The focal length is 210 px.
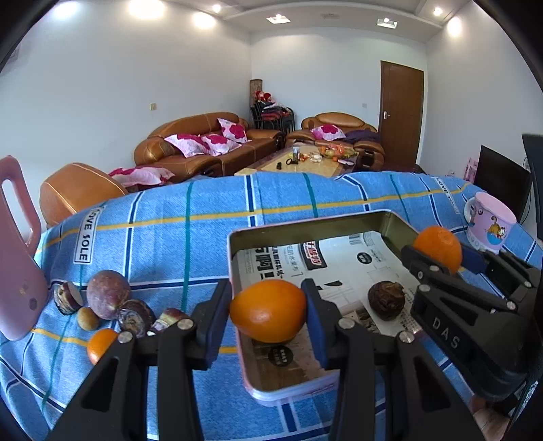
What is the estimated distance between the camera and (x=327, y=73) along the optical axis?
2956 mm

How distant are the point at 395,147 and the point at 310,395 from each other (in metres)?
4.347

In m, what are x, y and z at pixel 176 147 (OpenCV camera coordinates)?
(-0.917, -0.877, 1.888)

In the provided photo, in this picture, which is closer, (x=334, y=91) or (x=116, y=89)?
(x=116, y=89)

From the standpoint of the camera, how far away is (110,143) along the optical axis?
5.120 ft

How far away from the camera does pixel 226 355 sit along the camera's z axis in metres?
0.138

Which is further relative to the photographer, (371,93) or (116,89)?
(371,93)

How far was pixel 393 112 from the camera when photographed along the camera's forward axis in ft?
9.420

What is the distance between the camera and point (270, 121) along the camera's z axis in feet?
10.895

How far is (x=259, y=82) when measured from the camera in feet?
11.395

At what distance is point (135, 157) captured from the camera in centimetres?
187.3

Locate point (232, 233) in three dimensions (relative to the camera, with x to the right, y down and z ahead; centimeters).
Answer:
(-3.0, 0.1, 19.1)

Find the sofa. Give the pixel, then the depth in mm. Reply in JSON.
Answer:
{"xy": [204, 149], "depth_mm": 1955}

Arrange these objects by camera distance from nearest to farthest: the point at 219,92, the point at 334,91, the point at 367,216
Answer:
the point at 367,216 < the point at 219,92 < the point at 334,91

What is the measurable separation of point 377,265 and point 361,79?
4203mm

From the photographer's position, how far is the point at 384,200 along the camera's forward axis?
0.265 meters

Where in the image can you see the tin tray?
(234, 258)

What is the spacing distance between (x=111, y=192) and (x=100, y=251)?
732mm

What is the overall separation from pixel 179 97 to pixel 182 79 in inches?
11.09
